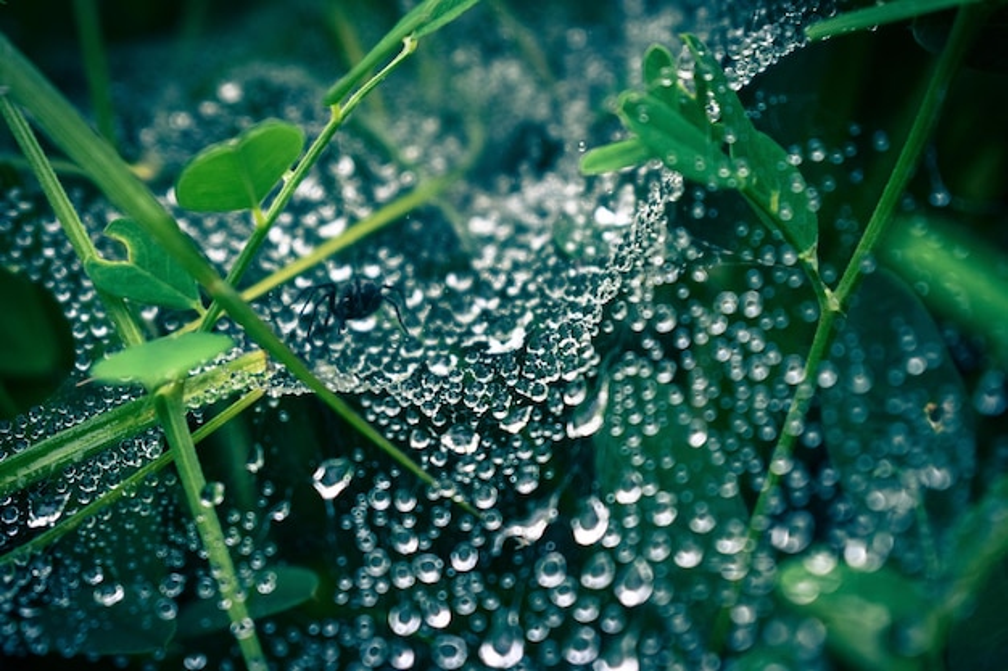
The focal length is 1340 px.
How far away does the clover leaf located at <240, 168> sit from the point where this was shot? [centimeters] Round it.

I'd estimate 12 cm.

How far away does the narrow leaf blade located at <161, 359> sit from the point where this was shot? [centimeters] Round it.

I'd estimate 11 cm.

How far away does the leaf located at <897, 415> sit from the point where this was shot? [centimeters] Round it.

I'd estimate 13 cm.

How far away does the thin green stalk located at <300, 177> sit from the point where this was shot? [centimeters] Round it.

I'd estimate 13 cm.

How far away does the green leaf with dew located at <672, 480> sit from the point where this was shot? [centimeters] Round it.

I'd estimate 14 cm.

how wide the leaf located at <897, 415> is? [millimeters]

Looks like 15 mm.

